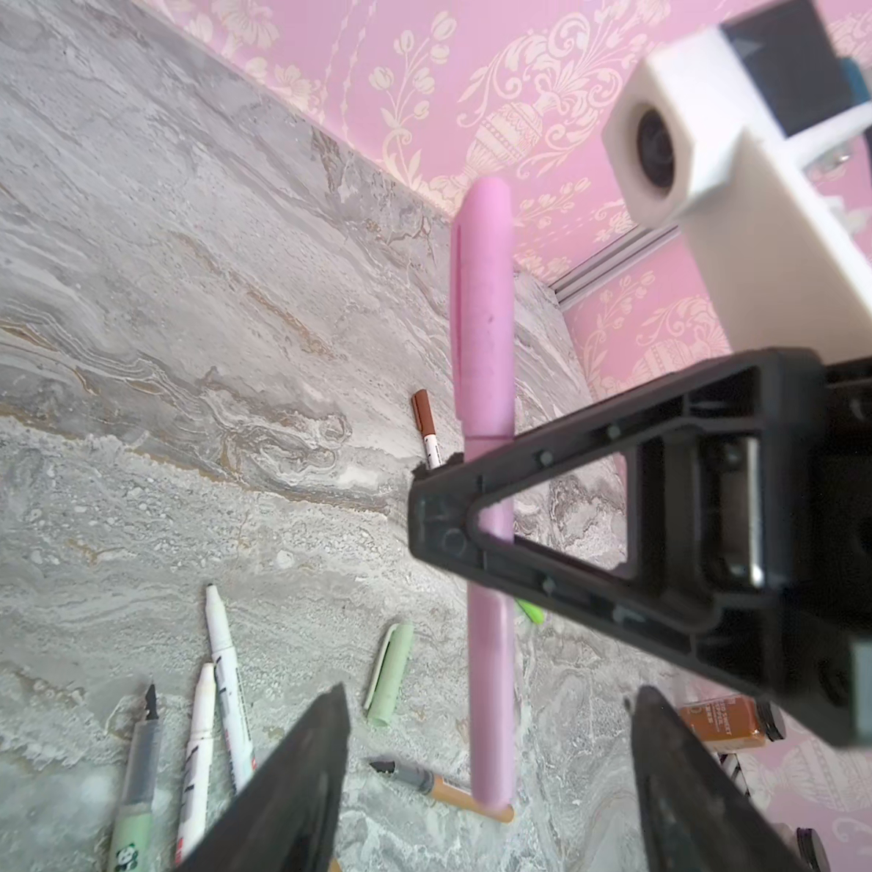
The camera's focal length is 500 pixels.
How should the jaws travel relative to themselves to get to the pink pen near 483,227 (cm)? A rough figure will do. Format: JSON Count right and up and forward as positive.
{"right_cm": 0, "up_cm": 8, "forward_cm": 6}
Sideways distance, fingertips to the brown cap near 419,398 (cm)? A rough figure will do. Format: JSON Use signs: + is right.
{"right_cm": -6}
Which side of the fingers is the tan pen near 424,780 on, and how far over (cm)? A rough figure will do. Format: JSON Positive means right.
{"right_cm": -4}
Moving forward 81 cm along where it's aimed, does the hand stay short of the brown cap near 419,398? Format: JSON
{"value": false}
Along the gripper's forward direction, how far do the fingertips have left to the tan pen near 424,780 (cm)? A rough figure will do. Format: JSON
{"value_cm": 11}
